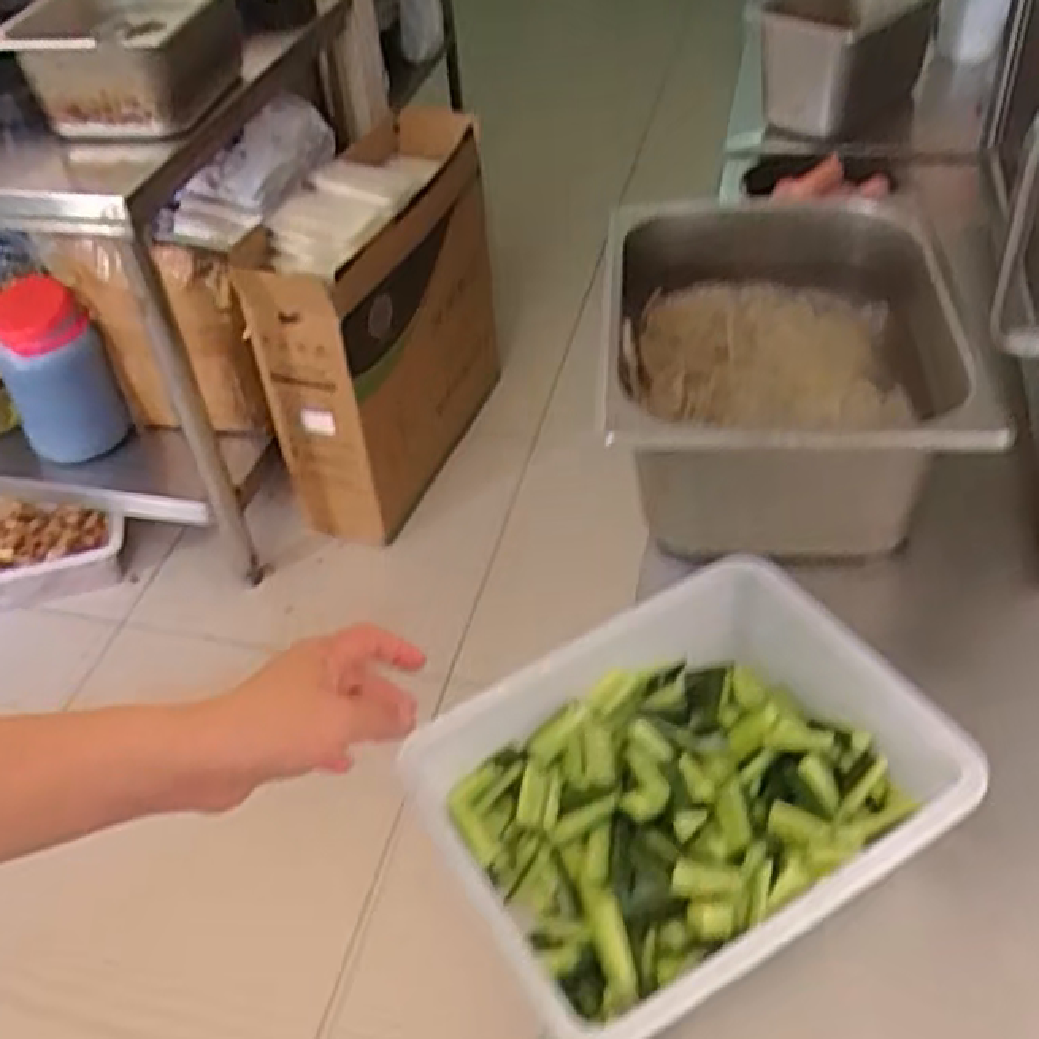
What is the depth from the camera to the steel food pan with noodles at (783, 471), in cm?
82.7
